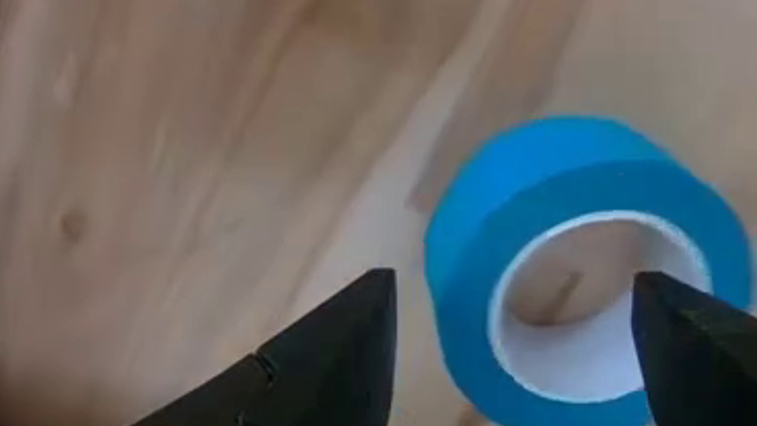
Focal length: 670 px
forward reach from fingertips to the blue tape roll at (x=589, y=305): 0.043 meters.
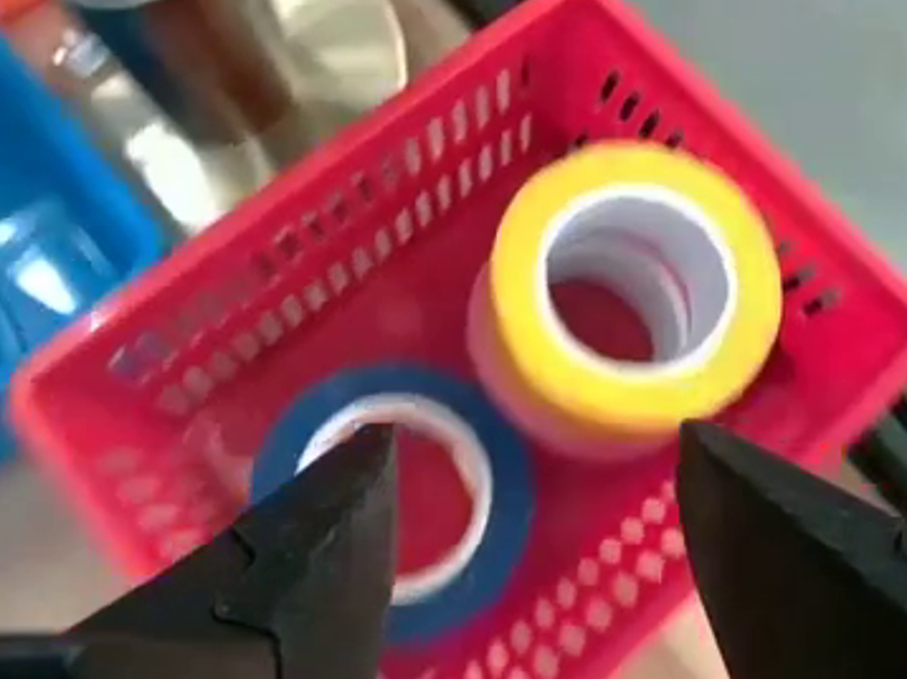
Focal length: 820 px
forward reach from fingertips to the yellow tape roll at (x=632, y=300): 0.103 meters.
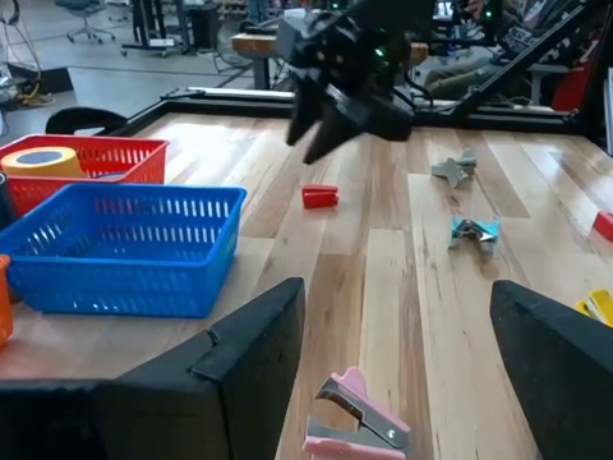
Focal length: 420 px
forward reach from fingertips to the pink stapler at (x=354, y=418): 0.095 meters.
